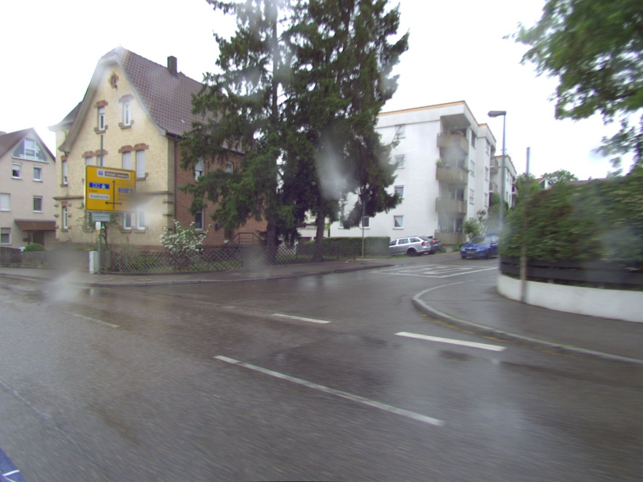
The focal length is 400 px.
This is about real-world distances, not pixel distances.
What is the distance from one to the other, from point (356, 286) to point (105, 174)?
1361 cm

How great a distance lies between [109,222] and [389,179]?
52.6 ft

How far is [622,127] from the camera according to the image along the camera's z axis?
11.3 metres

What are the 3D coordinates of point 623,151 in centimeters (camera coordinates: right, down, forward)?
(764, -220, 1068)

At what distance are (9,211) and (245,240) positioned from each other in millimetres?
24030

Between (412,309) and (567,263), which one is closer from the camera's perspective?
(567,263)

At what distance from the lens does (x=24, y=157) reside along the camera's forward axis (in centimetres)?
3589

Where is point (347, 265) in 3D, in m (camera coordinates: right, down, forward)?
(1.26, 1.18, 20.31)

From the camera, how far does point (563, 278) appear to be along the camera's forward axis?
314 inches

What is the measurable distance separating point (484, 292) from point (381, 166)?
10.7 metres

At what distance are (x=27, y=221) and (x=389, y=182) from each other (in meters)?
34.6

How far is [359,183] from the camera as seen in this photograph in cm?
2255

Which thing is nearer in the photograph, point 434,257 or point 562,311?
point 562,311

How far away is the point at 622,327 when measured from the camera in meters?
6.64

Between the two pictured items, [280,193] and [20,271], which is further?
[20,271]

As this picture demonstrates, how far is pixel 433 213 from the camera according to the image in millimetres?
35800

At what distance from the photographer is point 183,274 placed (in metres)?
16.4

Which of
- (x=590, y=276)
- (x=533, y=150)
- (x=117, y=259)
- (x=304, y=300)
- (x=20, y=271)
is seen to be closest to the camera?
(x=590, y=276)

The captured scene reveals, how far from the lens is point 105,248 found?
78.0 feet

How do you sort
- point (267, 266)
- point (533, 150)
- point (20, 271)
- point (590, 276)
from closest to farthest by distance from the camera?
point (590, 276), point (533, 150), point (267, 266), point (20, 271)

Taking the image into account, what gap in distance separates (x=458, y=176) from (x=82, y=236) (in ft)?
95.1

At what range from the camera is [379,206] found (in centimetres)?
2236

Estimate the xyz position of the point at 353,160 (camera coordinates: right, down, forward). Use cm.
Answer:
(152, -385, 1976)
